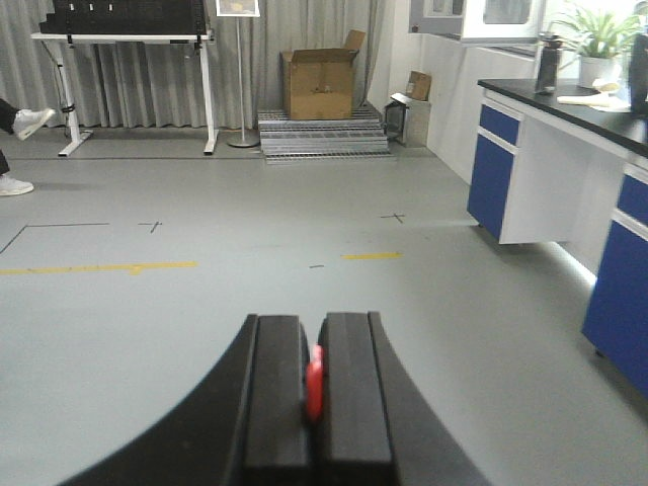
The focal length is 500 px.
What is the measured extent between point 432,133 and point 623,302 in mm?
2555

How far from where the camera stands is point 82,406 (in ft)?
4.763

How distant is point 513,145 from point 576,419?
1111 mm

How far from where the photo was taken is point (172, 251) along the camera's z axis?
7.583ft

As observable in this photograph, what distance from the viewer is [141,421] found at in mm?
1401

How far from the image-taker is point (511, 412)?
1460 millimetres

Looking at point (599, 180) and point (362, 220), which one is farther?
point (362, 220)

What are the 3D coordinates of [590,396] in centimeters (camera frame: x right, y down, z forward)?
(84.2, 53.5, 152.6)

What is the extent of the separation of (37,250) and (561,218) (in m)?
2.369

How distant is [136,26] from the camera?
3331 millimetres

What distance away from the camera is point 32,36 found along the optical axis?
327.8cm

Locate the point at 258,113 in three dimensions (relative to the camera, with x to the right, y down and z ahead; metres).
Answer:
(-0.452, -0.884, 4.133)

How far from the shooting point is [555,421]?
1.434m

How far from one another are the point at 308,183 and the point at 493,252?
126.2 centimetres

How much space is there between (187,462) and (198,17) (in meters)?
3.642

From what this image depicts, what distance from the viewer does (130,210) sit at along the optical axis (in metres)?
2.736

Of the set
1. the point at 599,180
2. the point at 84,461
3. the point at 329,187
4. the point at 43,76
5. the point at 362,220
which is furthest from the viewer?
the point at 43,76

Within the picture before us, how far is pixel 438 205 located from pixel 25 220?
7.350ft

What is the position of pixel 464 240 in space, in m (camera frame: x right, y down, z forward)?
(0.749, 0.099, 2.480)

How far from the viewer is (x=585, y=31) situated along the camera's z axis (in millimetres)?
2054

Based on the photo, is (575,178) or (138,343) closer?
(138,343)

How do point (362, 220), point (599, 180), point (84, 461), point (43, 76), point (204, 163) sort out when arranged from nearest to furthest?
point (84, 461)
point (599, 180)
point (362, 220)
point (204, 163)
point (43, 76)
